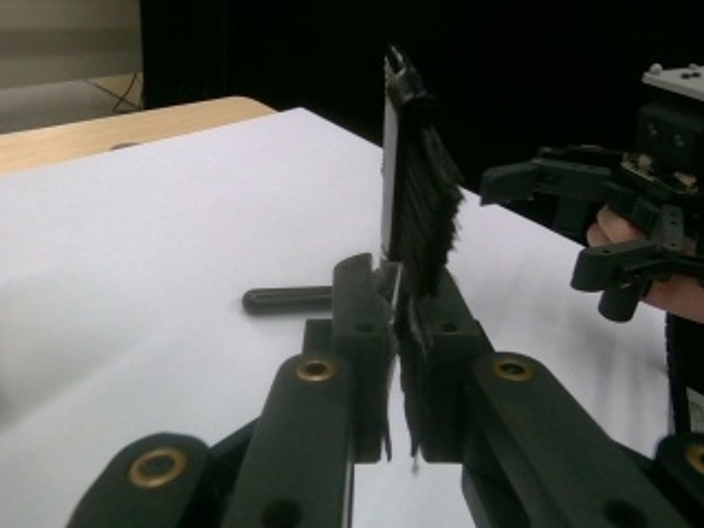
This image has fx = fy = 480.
What depth would a depth sensor at the camera report for pixel (x=14, y=353)?
(1) 0.82 metres (2) 0.13 metres (3) 0.24 metres (4) 0.45 metres

(3)

Measure the straight-line distance from pixel (x=185, y=207) to pixel (x=399, y=491).
(1) 0.18 metres (2) 0.27 metres (3) 0.42 metres (4) 0.65 metres

(2)

Pixel (x=647, y=394) closer than pixel (x=399, y=491)?
(1) No (2) Yes

(1)

